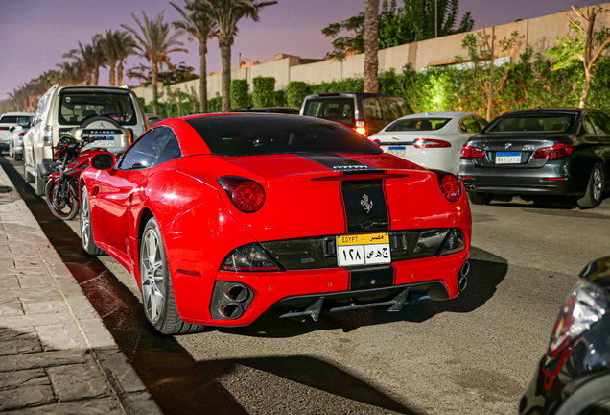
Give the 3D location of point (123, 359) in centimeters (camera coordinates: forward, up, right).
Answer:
(346, -84, -100)

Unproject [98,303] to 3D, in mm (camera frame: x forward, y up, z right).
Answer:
(4980, -758, -1642)

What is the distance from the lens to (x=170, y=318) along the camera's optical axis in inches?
154

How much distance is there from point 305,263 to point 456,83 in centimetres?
2222

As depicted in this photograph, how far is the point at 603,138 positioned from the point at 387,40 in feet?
115

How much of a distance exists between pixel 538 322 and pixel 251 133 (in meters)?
2.44

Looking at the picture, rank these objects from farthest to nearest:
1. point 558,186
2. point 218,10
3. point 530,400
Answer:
1. point 218,10
2. point 558,186
3. point 530,400

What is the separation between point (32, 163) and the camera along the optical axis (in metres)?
13.1

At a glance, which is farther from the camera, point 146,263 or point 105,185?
point 105,185

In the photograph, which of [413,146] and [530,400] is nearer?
[530,400]

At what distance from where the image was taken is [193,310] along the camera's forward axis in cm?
366

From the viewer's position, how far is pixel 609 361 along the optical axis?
1.67m

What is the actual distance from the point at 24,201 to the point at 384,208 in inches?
366

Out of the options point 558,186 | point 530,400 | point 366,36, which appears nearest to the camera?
point 530,400

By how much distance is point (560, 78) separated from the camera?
20.7 m

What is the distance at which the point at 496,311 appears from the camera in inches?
183

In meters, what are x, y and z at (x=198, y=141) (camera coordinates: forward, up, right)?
(4.30, 0.45, -0.73)

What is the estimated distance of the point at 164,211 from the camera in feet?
12.8

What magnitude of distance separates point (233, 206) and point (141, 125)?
850 cm

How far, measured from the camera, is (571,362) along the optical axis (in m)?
1.78

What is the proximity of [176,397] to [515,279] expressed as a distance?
3.51 meters

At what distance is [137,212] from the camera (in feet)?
14.5

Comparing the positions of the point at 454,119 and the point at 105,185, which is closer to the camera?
the point at 105,185
